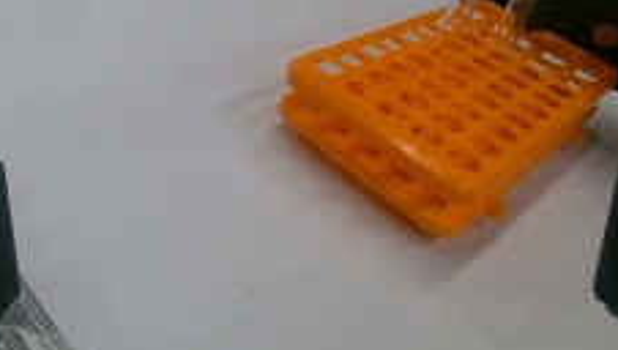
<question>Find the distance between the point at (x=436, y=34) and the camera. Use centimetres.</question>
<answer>Roughly 41.5 centimetres from the viewpoint.</answer>
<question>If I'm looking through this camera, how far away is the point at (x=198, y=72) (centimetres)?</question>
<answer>The camera is 38.1 centimetres from the point at (x=198, y=72).</answer>
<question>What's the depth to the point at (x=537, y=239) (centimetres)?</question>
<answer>That's 35.6 centimetres.</answer>
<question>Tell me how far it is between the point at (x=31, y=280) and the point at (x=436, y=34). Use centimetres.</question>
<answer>Just about 30.4 centimetres.</answer>
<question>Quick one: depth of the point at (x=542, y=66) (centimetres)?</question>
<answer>Roughly 42.2 centimetres from the viewpoint.</answer>
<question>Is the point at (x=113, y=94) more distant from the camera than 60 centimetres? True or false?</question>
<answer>false</answer>
